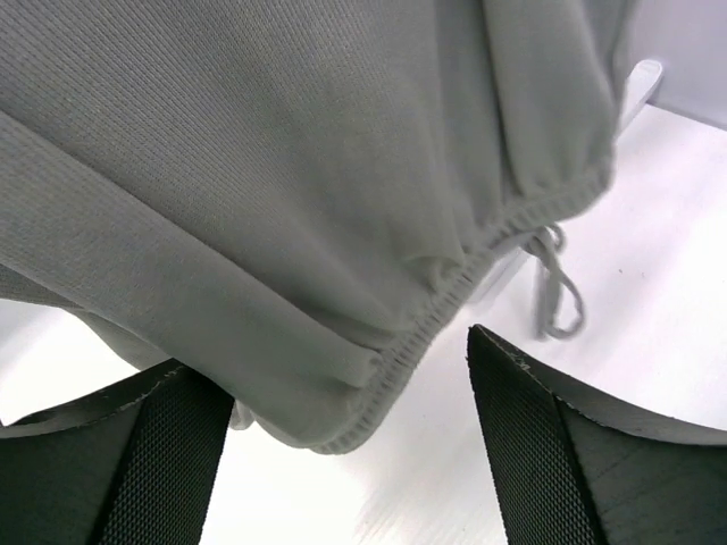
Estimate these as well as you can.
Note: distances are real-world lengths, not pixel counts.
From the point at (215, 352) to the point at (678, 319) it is 39.2 centimetres.
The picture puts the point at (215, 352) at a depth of 11.2 centimetres.
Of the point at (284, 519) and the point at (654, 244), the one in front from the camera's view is the point at (284, 519).
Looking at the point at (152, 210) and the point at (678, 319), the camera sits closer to the point at (152, 210).
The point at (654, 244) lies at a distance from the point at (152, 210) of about 43.9 centimetres.
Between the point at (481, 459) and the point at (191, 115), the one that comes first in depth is the point at (191, 115).
